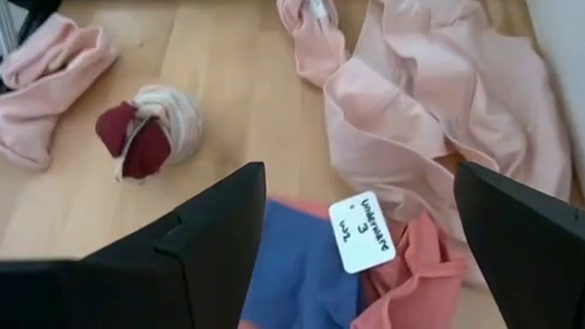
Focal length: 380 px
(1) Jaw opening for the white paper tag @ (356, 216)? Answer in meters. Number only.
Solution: 0.035
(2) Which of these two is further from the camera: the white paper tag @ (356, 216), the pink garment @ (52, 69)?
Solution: pink garment
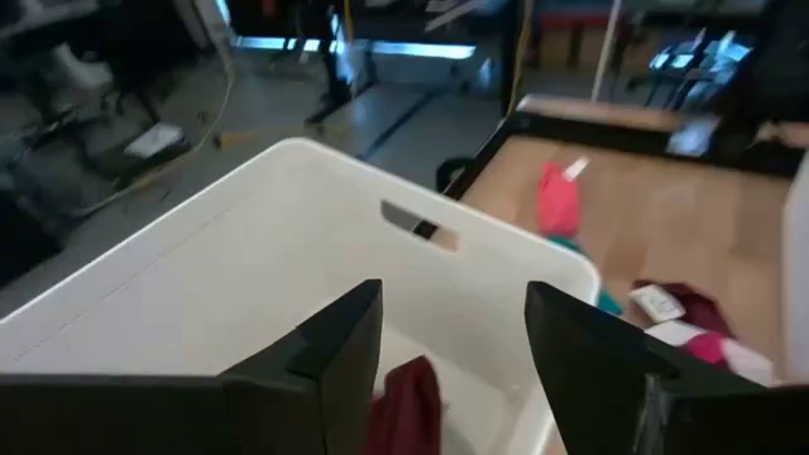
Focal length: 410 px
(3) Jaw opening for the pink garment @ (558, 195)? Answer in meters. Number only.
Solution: 0.059
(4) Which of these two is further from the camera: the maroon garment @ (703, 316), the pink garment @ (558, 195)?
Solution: pink garment
